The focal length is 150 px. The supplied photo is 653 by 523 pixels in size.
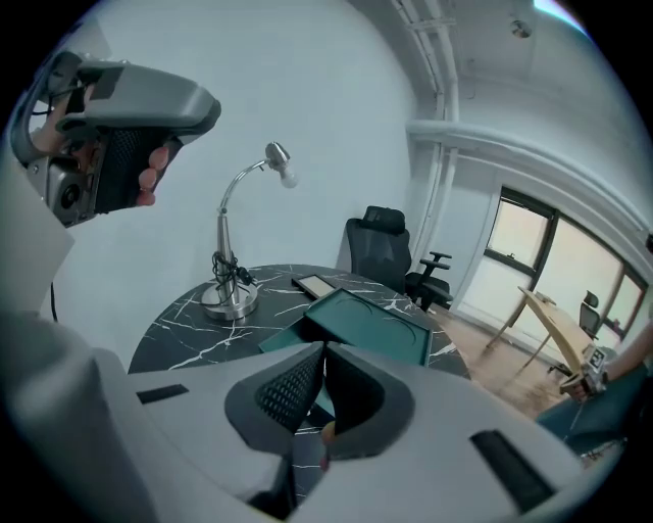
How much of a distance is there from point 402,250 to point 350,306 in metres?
1.004

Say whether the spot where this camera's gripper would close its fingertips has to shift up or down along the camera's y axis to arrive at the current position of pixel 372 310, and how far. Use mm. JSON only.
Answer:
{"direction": "down", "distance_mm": 56}

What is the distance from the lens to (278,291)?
18.38 inches

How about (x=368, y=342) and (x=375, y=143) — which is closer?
(x=368, y=342)

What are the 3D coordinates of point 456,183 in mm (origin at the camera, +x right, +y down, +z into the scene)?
(1634, -1014, 1460)

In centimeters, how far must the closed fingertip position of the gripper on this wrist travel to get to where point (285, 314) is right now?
30.3

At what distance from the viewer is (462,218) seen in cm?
152.5

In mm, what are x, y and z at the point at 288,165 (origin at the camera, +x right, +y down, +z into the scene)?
(-102, -253, 352)

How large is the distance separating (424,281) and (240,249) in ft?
4.478

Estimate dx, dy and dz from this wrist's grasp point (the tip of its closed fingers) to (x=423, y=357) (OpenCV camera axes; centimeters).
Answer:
(18.6, 12.2, 12.4)

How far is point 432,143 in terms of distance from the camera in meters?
1.352

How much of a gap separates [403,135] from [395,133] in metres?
0.235

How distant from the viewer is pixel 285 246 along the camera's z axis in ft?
2.602

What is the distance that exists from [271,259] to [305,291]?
36.2cm

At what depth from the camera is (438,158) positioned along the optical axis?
137.0 centimetres

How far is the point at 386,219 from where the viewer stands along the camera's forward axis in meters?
1.113

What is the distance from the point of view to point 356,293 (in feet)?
1.731

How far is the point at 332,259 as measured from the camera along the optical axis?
1.150 meters

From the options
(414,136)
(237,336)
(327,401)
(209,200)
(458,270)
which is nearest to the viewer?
(327,401)

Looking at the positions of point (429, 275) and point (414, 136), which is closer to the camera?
point (429, 275)

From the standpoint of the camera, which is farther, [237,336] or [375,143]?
[375,143]

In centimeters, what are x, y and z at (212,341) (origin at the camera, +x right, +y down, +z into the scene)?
(-24.0, 16.4, 25.3)

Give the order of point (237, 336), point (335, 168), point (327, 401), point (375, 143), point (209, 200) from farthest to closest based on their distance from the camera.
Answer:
point (375, 143) > point (335, 168) > point (209, 200) > point (237, 336) > point (327, 401)

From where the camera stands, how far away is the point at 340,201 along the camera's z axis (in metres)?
0.976

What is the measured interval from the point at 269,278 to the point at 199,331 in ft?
0.969

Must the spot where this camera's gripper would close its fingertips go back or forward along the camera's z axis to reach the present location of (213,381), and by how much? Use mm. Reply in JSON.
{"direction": "back", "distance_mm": 61}

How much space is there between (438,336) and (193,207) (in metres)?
0.901
